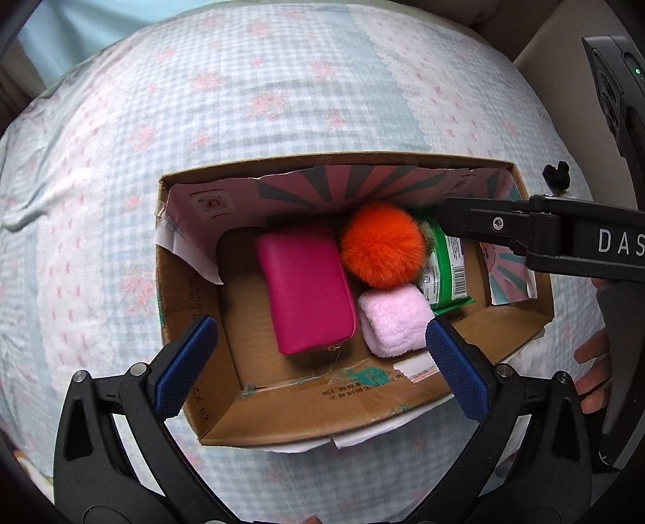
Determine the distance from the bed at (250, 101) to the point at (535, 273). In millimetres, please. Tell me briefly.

My estimate is 382 mm.

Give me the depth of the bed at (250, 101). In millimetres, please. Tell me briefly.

Roughly 268 mm from the viewpoint.

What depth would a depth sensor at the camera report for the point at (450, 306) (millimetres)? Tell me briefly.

Roughly 222 mm.

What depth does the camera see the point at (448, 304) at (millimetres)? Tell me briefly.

I'd say 220 mm.

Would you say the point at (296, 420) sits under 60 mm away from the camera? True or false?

false

